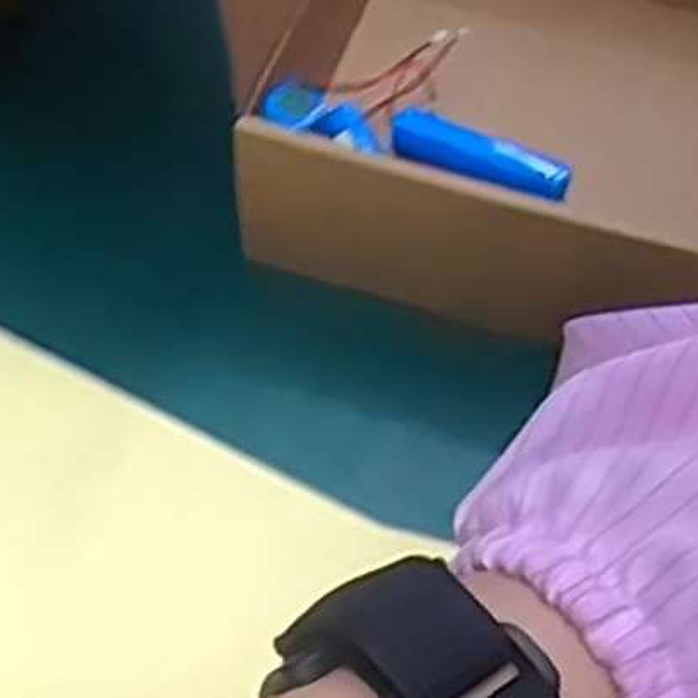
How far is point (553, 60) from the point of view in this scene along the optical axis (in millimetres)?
538

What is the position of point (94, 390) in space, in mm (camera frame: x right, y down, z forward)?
(-81, 13, 383)

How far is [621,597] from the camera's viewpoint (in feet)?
0.665

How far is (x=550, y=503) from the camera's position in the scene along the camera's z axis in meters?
0.223

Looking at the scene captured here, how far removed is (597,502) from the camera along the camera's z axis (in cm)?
21.6

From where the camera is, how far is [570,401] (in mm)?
244

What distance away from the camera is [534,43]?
538 millimetres

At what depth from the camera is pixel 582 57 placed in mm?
529

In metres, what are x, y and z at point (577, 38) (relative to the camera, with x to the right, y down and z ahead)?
(0.099, -0.134, 0.527)

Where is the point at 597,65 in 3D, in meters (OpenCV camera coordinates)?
(0.108, -0.122, 0.527)

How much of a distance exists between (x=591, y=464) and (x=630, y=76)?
1.106 ft

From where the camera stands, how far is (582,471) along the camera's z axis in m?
0.222

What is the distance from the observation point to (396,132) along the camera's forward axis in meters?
0.454
